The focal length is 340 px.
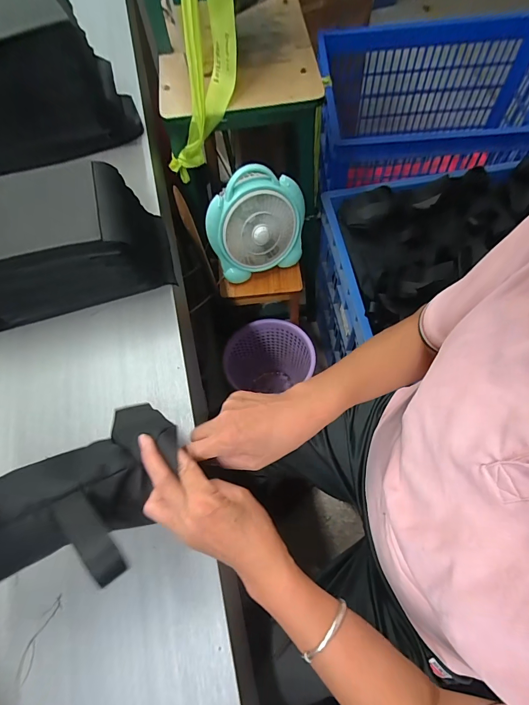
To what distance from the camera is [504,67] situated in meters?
1.520

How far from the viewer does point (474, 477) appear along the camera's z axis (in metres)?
0.249

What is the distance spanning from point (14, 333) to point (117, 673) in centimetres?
49.8

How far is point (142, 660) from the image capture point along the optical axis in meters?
0.318

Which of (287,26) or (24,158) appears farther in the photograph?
(287,26)

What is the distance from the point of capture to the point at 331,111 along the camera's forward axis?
132.0cm

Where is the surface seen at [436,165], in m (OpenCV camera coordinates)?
(0.669, -0.678, 1.473)

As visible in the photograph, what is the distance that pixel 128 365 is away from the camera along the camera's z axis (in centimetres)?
52.2

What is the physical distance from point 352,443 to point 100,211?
1.578 ft

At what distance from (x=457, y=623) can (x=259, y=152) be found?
135.5 centimetres

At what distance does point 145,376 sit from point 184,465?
244 mm

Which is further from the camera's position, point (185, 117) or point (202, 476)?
point (185, 117)

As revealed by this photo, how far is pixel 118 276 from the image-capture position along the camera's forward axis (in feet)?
1.775

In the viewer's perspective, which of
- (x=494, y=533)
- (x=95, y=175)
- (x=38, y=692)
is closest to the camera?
(x=494, y=533)

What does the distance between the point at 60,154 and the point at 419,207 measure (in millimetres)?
807

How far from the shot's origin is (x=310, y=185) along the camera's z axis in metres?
1.523

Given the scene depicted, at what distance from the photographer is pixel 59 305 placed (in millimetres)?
558

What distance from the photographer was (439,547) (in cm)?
26.4

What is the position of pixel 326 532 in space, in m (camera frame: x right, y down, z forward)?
(0.200, 0.594, 0.990)

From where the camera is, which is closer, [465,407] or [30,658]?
[465,407]

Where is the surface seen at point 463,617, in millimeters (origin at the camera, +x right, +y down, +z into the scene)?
(150, 202, 216)

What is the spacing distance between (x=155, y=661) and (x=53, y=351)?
44.9cm

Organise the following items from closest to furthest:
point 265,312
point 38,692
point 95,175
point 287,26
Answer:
point 38,692 < point 95,175 < point 287,26 < point 265,312
